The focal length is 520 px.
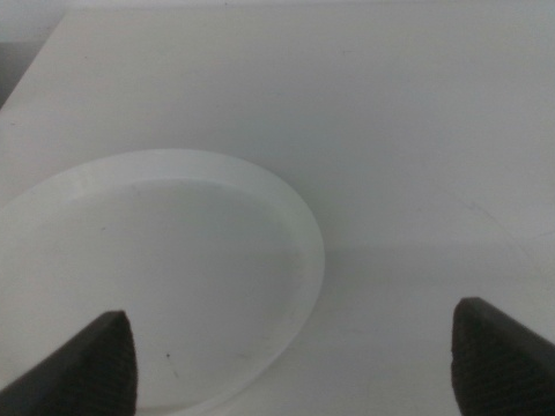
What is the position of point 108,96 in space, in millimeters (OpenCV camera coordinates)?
(-144, -95, 448)

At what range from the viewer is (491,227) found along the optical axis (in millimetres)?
307

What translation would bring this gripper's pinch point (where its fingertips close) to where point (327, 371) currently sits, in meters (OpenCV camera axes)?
(0.017, 0.045, 0.119)

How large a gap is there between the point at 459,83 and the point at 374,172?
151 millimetres

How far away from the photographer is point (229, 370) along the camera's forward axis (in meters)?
0.239

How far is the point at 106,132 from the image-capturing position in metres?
0.404

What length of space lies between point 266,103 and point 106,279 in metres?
0.209

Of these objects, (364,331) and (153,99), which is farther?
(153,99)

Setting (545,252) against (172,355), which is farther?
(545,252)

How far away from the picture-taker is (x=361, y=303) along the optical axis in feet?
0.878

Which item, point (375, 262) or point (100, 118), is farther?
point (100, 118)

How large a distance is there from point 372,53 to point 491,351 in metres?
0.437

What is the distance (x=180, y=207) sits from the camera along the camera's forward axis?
0.328m

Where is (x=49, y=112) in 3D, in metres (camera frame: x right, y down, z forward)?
(-0.185, -0.078, 0.431)

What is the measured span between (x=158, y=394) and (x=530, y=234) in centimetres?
22.1

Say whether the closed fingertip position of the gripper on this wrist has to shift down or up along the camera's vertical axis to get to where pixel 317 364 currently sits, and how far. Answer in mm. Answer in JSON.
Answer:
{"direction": "down", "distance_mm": 43}

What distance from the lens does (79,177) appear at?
1.100 ft

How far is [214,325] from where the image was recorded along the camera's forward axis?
0.258 m

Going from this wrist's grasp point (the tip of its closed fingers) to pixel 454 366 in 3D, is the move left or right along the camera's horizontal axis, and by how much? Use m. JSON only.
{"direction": "right", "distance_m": 0.034}

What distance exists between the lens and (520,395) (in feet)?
0.289

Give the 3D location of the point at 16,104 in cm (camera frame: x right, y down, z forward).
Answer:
(-21.8, -8.6, 44.4)

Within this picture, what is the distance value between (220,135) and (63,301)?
0.571 ft

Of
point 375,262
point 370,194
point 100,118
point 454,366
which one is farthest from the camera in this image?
point 100,118

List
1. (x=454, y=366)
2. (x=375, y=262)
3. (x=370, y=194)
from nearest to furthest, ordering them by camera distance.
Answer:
(x=454, y=366)
(x=375, y=262)
(x=370, y=194)

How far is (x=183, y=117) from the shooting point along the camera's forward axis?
417 millimetres

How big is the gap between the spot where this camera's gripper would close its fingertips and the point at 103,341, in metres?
0.043

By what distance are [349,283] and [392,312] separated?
28mm
